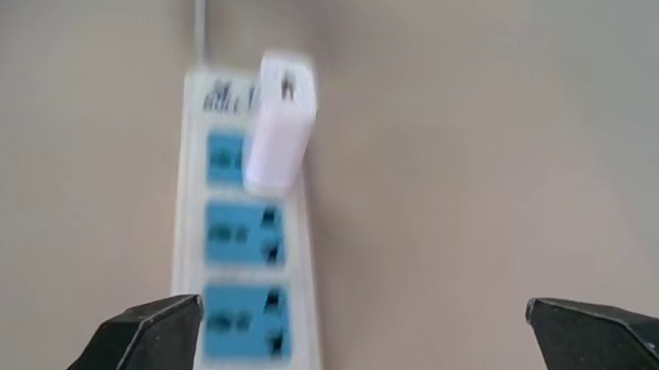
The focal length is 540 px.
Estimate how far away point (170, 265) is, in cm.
25.2
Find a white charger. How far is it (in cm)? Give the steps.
Position in the image: (285, 118)
Edges: (256, 119), (311, 130)
Size in pixels = sqrt((311 - 256)**2 + (130 - 119)**2) = 56 px
Real size ~ 2.4 cm
Distance = focal length * real size / size in pixels = 540 * 2.4 / 56 = 23.1 cm
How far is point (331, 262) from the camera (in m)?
0.28
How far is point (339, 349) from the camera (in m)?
0.25
